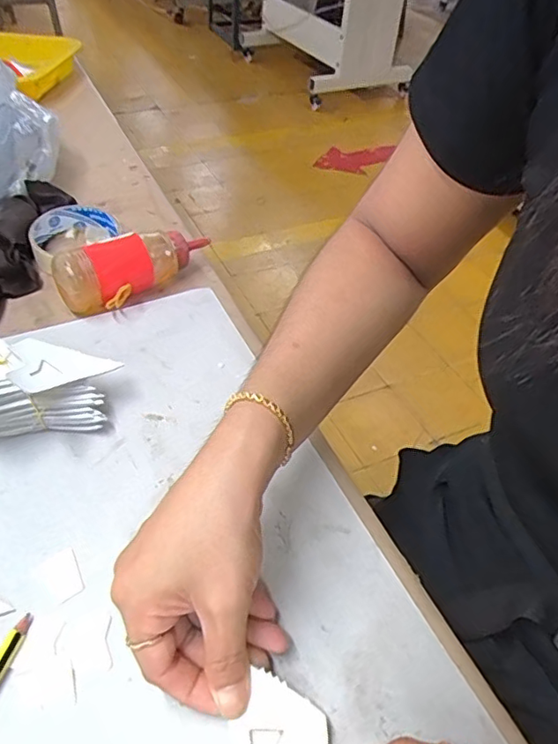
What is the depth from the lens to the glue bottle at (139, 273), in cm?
49.5
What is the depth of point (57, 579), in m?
0.319
